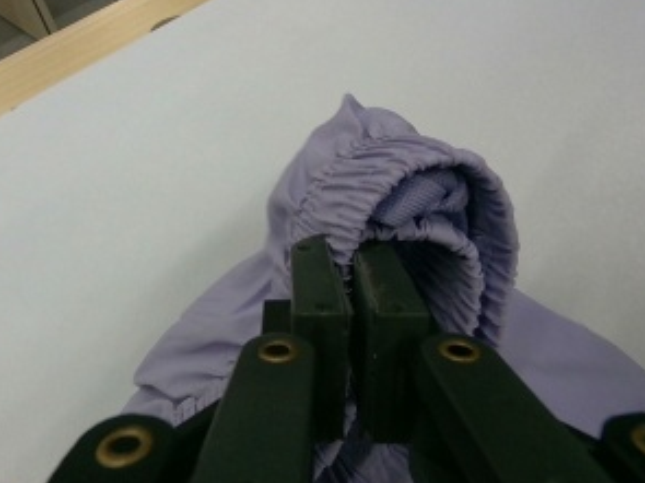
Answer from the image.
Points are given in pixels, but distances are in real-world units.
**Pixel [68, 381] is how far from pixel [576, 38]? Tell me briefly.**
Roughly 0.396 m in a straight line.

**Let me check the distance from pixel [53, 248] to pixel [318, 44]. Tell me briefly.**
Roughly 0.232 m in a straight line.

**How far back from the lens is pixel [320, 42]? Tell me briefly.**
0.354 m or so.

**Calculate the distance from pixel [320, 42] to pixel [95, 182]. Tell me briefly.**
Estimated: 0.192 m.

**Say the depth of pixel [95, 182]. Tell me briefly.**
I'd say 0.271 m.

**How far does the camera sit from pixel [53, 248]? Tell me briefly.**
Roughly 0.244 m from the viewpoint.

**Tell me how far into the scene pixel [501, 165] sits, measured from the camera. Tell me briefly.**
Approximately 0.282 m.

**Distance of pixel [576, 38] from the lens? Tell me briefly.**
Its depth is about 0.356 m.

